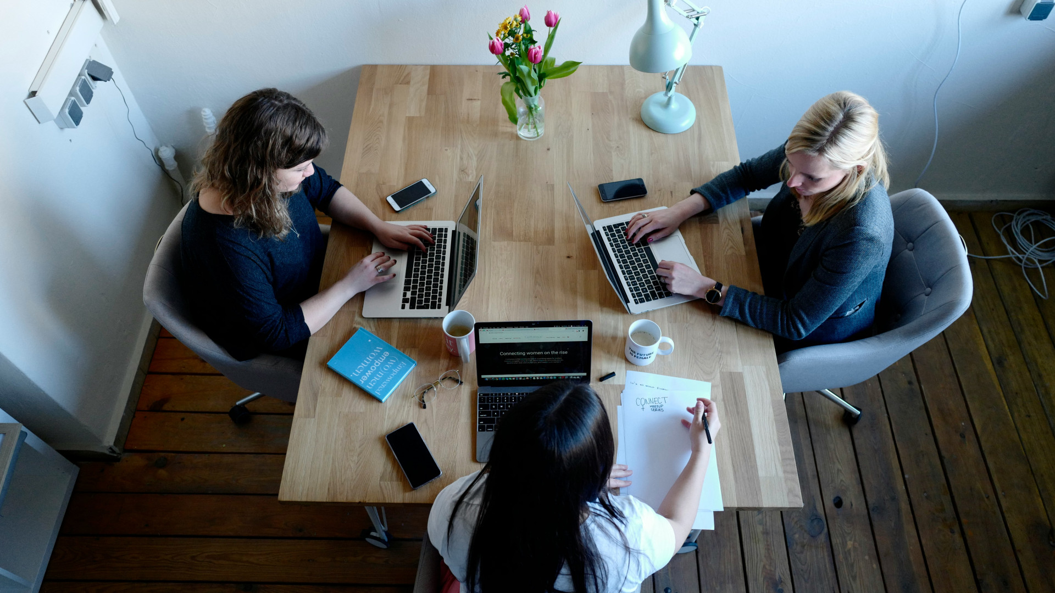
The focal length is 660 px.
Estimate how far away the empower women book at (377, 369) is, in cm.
157.2
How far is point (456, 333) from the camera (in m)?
1.578
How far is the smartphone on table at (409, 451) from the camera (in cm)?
144.7
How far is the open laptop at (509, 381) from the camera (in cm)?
150.4
